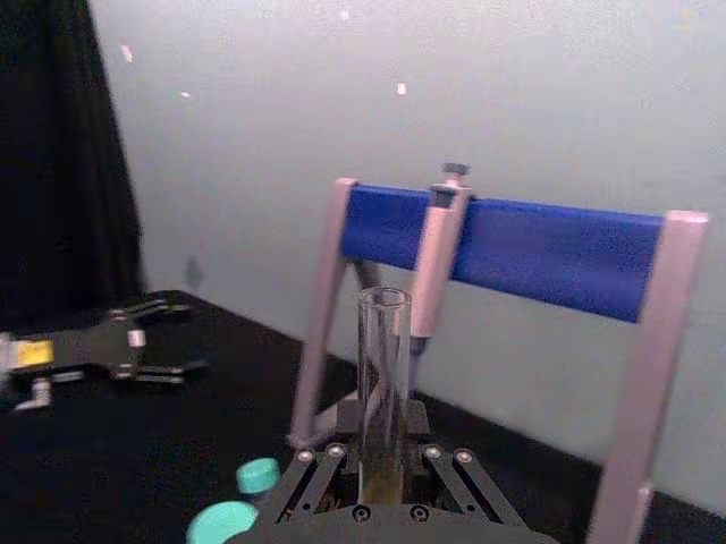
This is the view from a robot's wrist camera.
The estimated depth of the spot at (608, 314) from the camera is 28.8 cm.
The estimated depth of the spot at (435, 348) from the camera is 53.8 cm.
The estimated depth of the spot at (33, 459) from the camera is 43.7 cm.
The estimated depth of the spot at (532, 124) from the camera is 40.9 cm.
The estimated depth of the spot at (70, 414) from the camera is 50.6 cm.
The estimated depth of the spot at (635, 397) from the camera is 27.4 cm.
